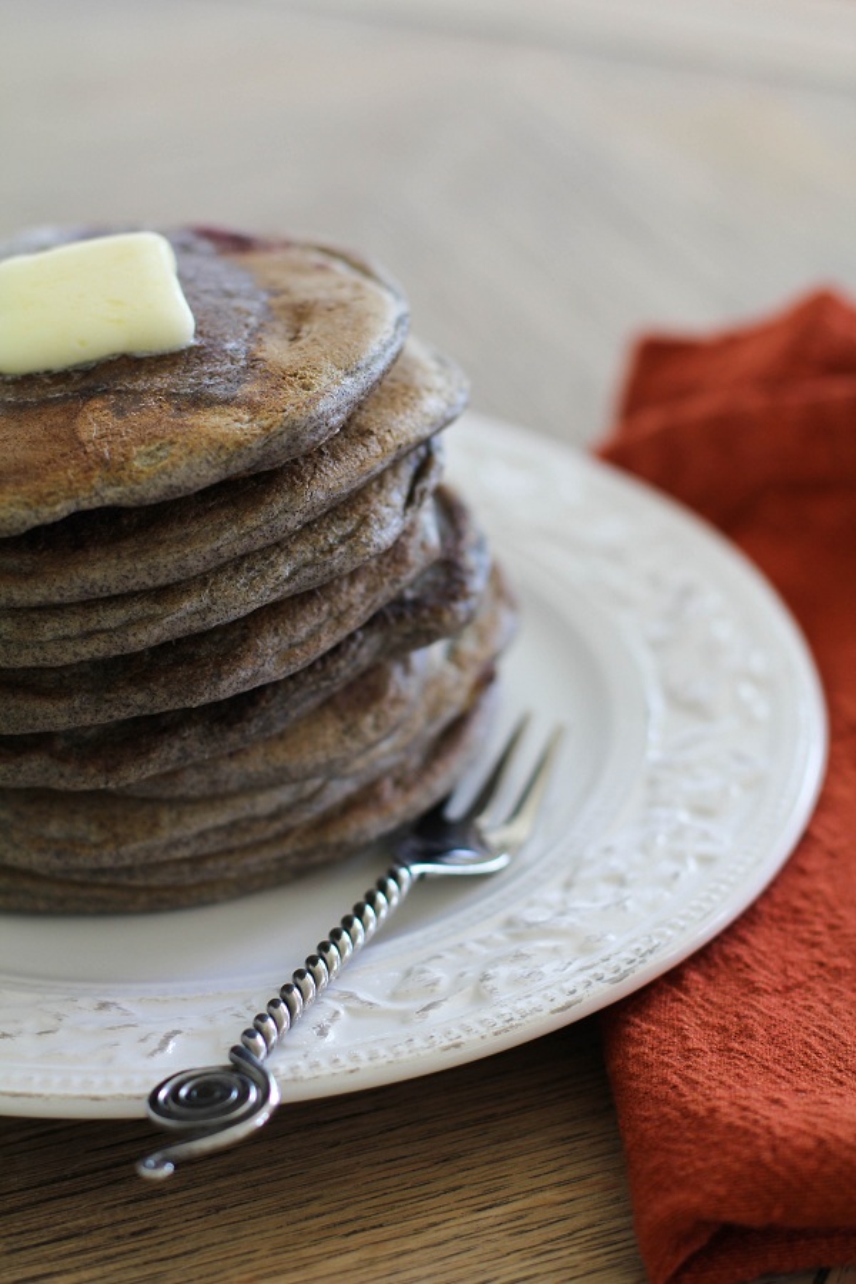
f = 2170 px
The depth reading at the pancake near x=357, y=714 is 38.4 centimetres.
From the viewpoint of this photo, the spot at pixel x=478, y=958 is 36.5 centimetres away.
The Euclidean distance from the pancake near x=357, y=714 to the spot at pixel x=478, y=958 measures 4.9 centimetres.
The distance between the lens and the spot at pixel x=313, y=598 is 36.7 centimetres.
